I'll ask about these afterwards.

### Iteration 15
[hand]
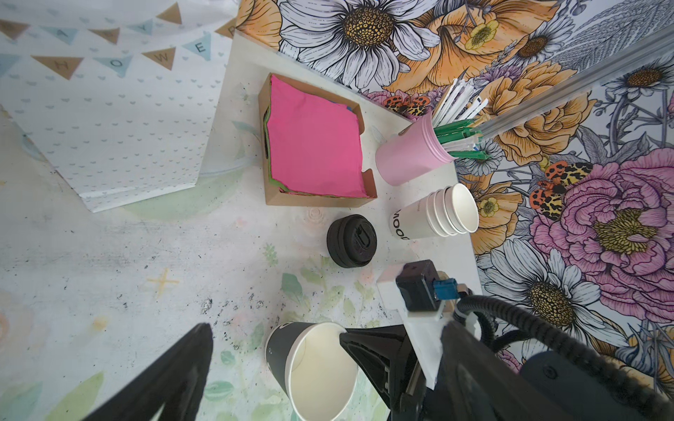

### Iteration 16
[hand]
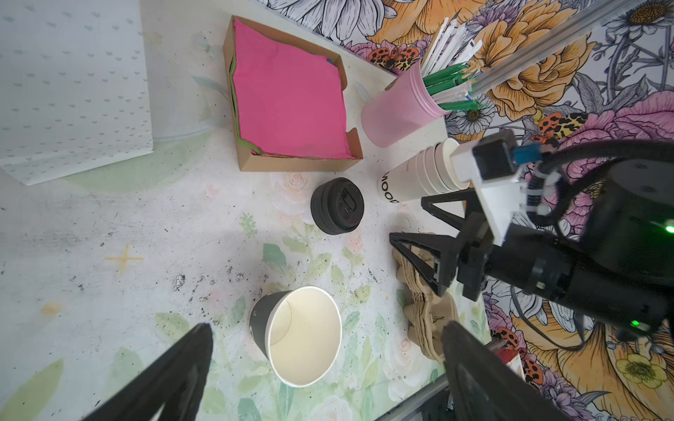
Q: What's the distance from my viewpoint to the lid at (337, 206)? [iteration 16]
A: About 15.4 inches.
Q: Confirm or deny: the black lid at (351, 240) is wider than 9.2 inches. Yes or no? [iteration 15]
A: no
